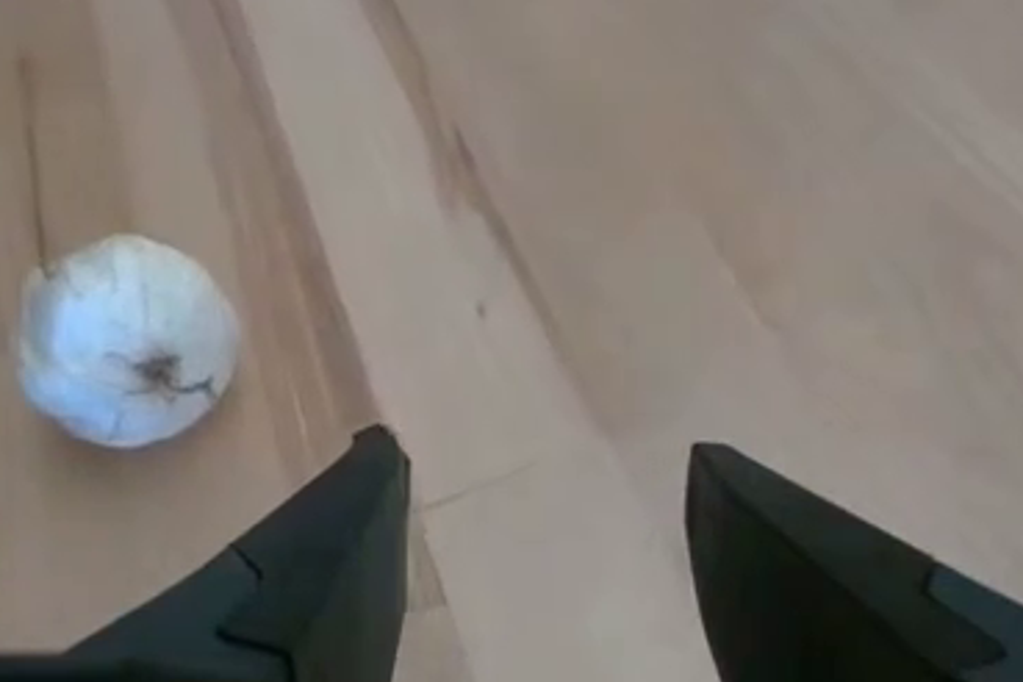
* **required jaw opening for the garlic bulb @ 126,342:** 45 millimetres
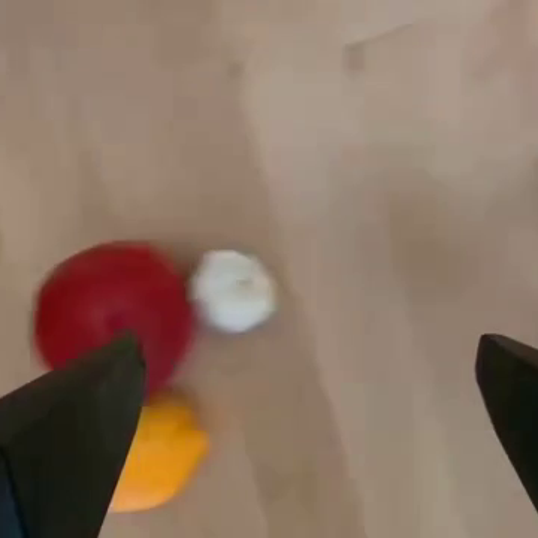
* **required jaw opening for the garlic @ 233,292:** 37 millimetres
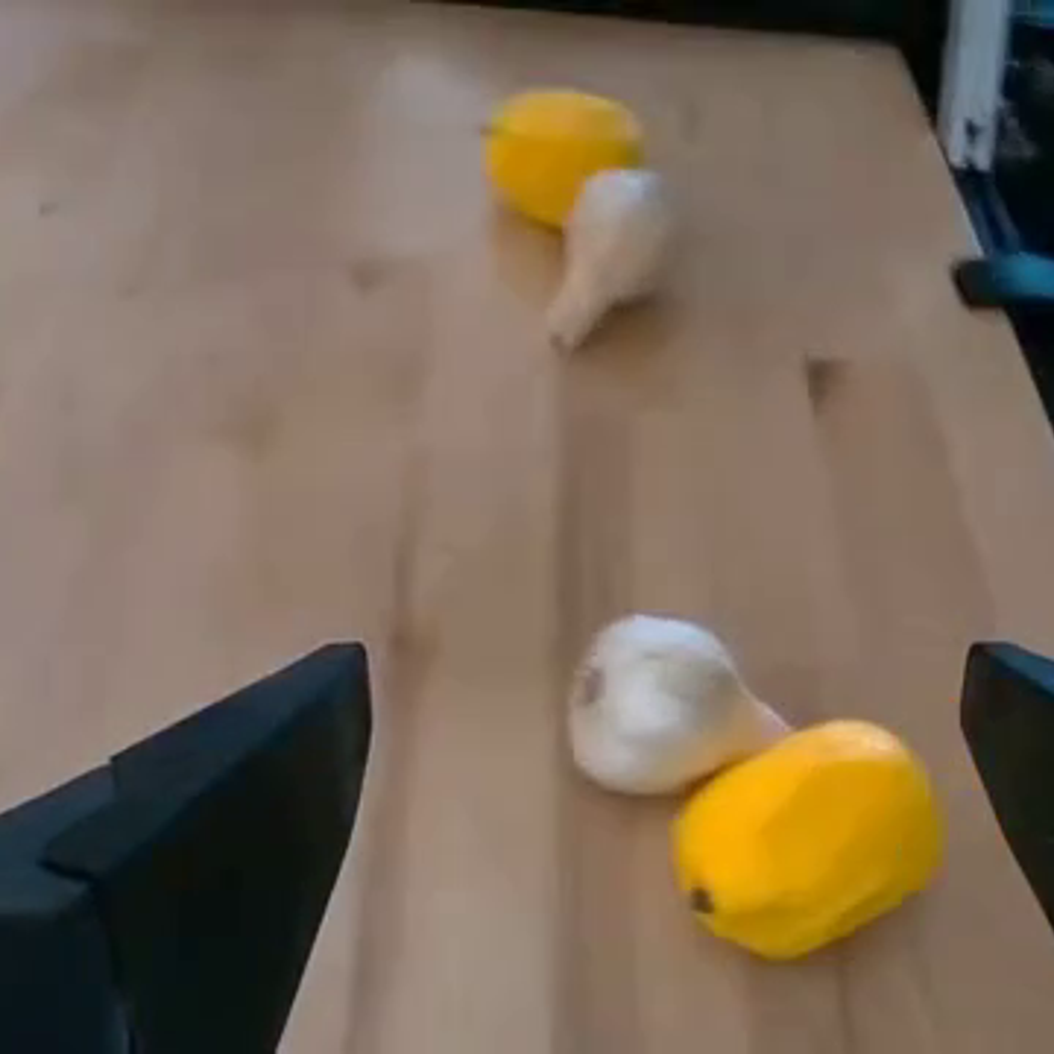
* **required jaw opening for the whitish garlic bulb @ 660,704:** 48 millimetres
